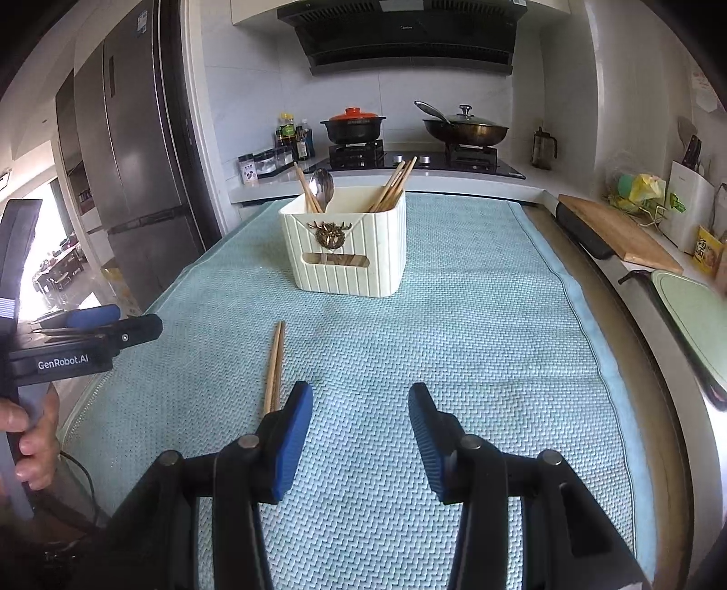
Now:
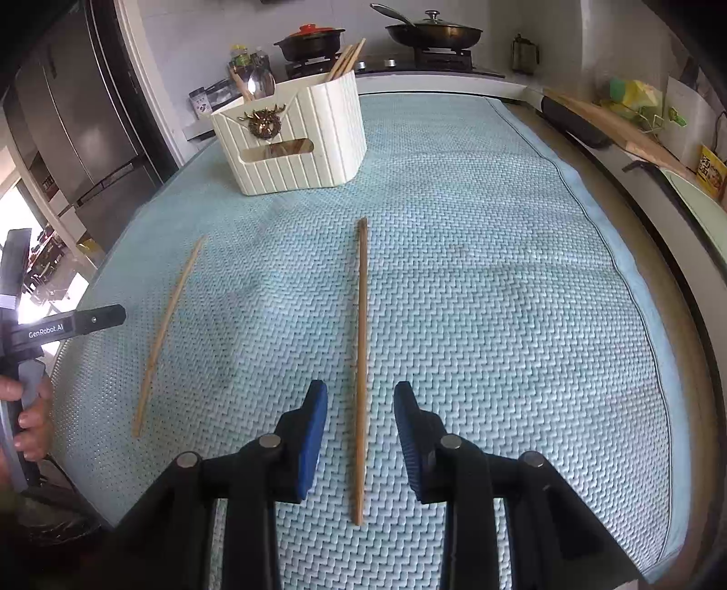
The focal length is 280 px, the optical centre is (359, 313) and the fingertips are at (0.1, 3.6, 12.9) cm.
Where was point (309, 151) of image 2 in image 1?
[364, 266]
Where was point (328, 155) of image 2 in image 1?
[380, 273]
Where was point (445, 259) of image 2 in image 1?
[466, 374]
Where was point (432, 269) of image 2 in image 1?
[456, 382]
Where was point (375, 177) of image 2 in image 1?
[413, 293]
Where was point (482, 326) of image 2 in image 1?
[489, 426]
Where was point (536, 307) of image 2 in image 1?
[529, 413]
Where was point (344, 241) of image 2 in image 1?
[390, 353]
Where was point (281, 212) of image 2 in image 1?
[336, 316]
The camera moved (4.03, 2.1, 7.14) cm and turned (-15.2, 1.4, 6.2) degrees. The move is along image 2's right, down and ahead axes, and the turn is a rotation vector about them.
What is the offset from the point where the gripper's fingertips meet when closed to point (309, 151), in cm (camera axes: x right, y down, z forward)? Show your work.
In image 1: (364, 266)
Lens distortion: too large to triangulate
Estimated depth: about 26.1 cm
Right of the camera: about -5.4 cm
Down from the camera: about -17.5 cm
Offset = (right, down, depth) - fingertips = (-5.4, -17.5, 26.1) - (0.1, 3.6, 12.9) = (-5.5, -21.1, 13.2) cm
Is that point where the fingertips would close? no
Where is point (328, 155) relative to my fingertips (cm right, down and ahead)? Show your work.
In image 1: (380, 273)
Lens distortion: too large to triangulate
Estimated depth: about 26.2 cm
Right of the camera: about -3.3 cm
Down from the camera: about -16.9 cm
Offset = (right, down, depth) - fingertips = (-3.3, -16.9, 26.2) - (0.1, 3.6, 12.9) = (-3.4, -20.5, 13.3) cm
Is that point where the fingertips would close? no
